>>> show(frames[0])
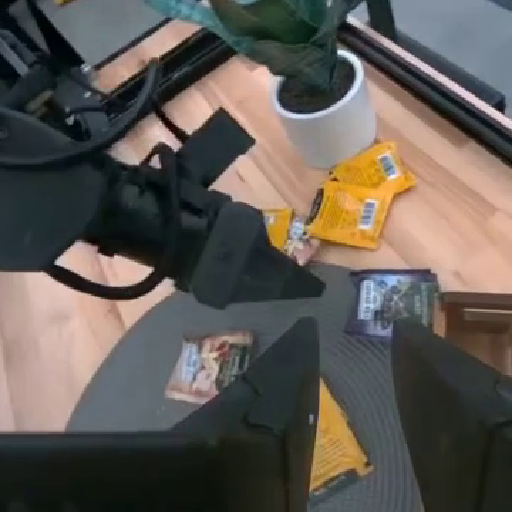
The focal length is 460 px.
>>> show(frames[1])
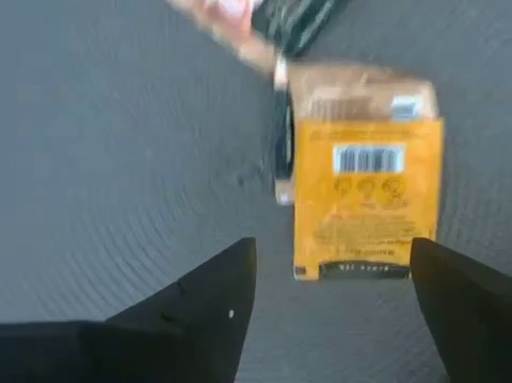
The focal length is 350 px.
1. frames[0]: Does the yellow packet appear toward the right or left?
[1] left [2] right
2
